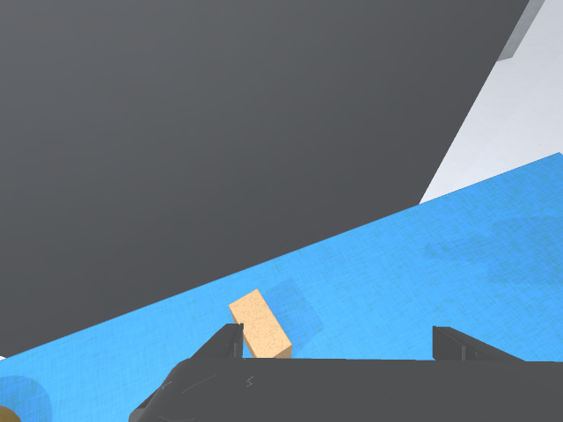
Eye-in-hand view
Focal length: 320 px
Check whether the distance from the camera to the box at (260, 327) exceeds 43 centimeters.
No

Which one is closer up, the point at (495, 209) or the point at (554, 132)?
The point at (495, 209)

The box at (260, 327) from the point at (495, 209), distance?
39.1 centimeters

